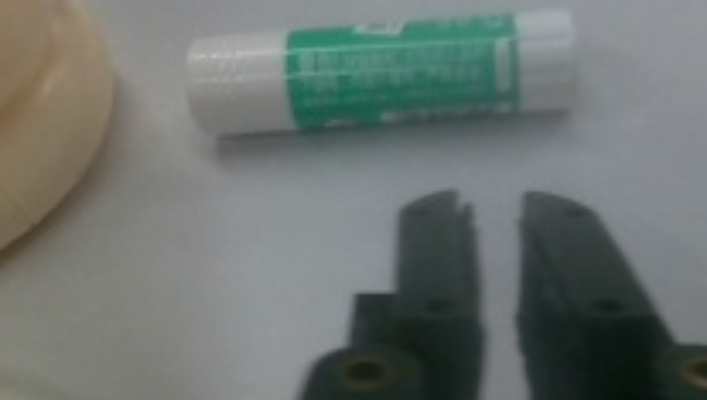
Prompt: From this vantage point, how far off is the glue stick at x=377, y=70? Measure in cm.
Response: About 18.0 cm

Prompt: distance between the glue stick at x=377, y=70 and the spot at x=223, y=210? Measure in cm.
Response: About 5.2 cm

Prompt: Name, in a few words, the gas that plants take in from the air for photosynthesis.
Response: Carbon dioxide

Prompt: What is the distance between the camera and the spot at x=223, y=210? Measure in cm.
Response: About 19.0 cm

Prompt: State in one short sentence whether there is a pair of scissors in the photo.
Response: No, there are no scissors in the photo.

Prompt: I need to know if the spot at x=288, y=299 is closer than 12 cm to the camera. Reply YES or NO.
Response: NO

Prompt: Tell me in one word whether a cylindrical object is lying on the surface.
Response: Yes

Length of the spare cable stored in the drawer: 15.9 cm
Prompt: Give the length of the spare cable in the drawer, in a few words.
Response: 15.9 cm

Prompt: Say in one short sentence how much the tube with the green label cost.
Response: I can't tell its price from the photo.

